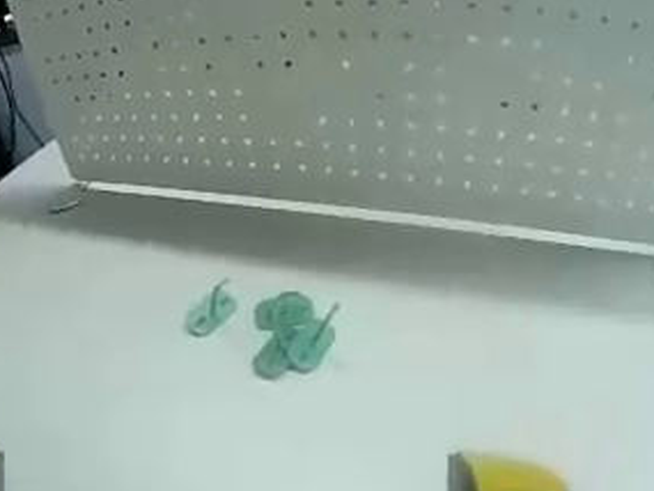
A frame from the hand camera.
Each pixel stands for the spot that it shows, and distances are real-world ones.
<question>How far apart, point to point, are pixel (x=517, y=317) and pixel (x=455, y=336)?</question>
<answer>5.5 cm</answer>
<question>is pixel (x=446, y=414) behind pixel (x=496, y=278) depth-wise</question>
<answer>no</answer>
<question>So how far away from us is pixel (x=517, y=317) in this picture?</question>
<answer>35.8 cm</answer>
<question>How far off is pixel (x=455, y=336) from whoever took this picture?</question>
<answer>35.1 cm</answer>
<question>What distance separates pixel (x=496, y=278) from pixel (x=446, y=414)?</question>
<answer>13.7 cm</answer>
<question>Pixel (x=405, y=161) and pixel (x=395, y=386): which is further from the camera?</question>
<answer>pixel (x=405, y=161)</answer>
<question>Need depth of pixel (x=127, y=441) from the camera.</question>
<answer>29.1 cm</answer>
